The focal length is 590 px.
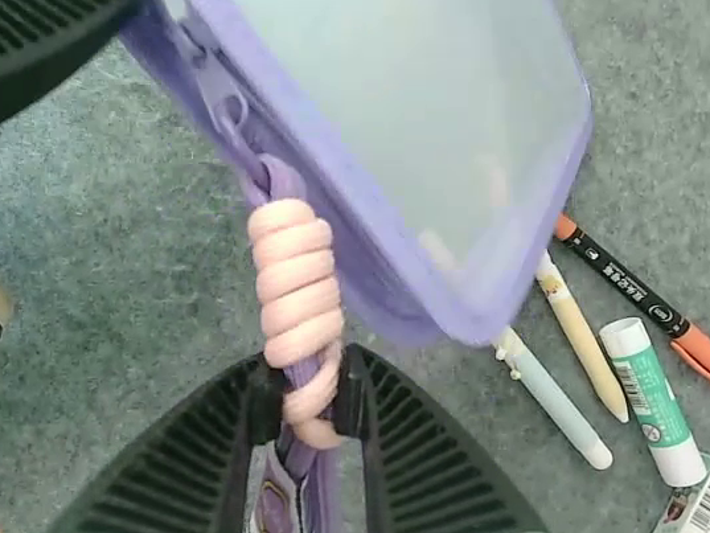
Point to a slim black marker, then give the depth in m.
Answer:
[652,303], 0.286 m

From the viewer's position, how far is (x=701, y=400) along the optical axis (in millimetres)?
294

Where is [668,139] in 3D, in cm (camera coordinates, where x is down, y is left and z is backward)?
(-6.4, -15.8, -30.3)

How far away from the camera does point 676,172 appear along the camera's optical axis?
30.2 cm

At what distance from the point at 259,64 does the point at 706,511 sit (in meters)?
0.284

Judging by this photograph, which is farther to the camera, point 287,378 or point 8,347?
point 8,347

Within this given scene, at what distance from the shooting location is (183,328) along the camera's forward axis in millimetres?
266

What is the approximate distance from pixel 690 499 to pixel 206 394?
0.266m

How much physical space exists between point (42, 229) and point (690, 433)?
310mm

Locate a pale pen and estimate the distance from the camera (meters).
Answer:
(553, 404), 0.276 meters

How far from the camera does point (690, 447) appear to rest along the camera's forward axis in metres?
0.277

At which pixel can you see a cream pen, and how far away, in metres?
(581, 337), 0.281 metres

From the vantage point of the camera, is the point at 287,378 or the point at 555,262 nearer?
the point at 287,378

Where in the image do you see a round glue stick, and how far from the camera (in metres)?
[644, 396], 0.277 metres

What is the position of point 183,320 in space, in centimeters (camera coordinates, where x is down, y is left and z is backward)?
(2.4, 7.7, -26.6)

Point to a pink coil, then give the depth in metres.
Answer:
[298,283], 0.121 metres

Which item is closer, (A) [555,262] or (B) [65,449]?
(B) [65,449]

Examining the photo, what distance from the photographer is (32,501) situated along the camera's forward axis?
252mm

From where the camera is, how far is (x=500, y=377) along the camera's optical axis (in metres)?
0.282

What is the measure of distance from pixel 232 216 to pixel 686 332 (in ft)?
0.732

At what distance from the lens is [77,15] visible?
0.128 meters

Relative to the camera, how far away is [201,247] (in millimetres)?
270

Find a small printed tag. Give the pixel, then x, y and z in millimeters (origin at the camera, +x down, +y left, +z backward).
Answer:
(692,515), at (115, -156, -276)
